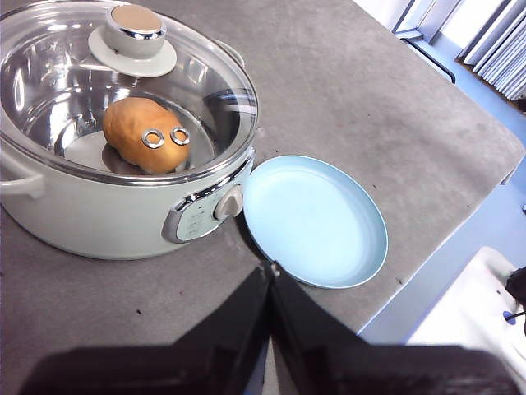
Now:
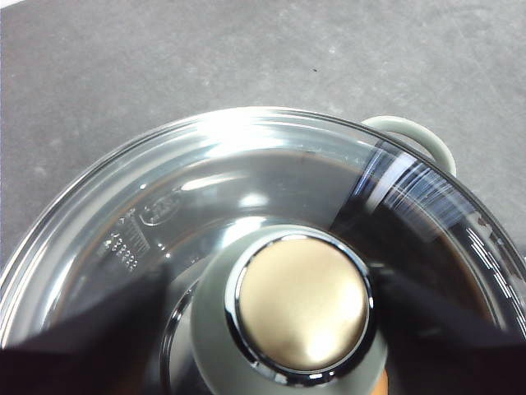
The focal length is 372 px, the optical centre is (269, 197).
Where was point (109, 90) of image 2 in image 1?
hidden
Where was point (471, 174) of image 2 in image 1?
[283, 124]
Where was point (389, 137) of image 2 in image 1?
[209, 37]
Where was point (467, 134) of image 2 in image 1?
[286, 105]
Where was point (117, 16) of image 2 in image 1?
out of view
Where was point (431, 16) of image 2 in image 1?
[282, 46]
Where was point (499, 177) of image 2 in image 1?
[299, 129]
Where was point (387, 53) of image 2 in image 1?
[249, 55]
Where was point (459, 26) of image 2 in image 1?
[299, 55]
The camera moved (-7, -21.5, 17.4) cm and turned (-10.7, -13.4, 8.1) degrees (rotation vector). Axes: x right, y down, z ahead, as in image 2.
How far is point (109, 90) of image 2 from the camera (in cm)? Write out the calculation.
Same point in image 1: hidden, so can't triangulate
Depth ≈ 39.0 cm
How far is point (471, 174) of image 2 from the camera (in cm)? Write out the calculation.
Same point in image 1: (283, 124)
Lens distortion: small
Corrected for the turn = (283, 124) rotated by (10.7, 13.4, -8.1) degrees = (359, 36)
Shift in y = 36 − 174 = -138 px
Pixels from centre = 36 − 197 = -161 px
Depth = (focal length × move down − pixels from centre × move ahead) ÷ shift = (372 × (-21.5) − (-161) × 17.4) ÷ (-138) = (-7998 − (-2801.4)) ÷ (-138) = -5196.6 ÷ (-138) = 37.7 cm
